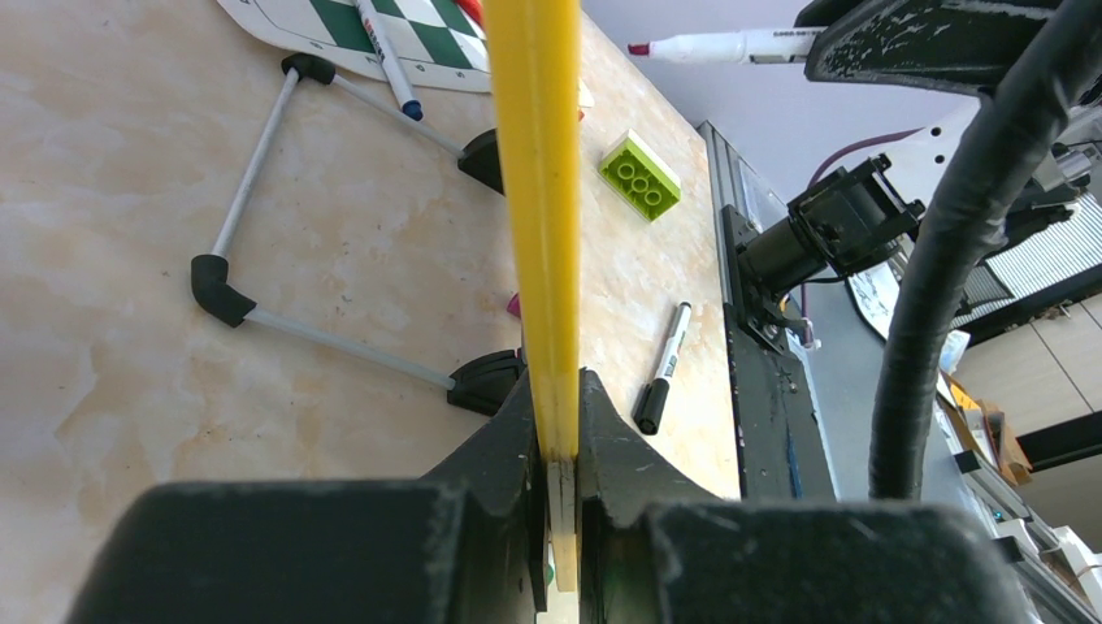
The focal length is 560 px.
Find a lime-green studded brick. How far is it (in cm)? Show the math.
Location: (637, 172)
Edges: (612, 148), (671, 207)
Size in pixels = sqrt((671 - 612)^2 + (207 - 148)^2) = 83 px
Physical size: about 7.0 cm
Depth = focal length * physical size / size in pixels = 560 * 7.0 / 83 = 47.2 cm
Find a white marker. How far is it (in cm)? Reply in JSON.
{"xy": [771, 44], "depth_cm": 17.4}
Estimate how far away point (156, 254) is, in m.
0.182
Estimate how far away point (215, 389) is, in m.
0.174
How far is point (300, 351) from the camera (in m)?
0.200
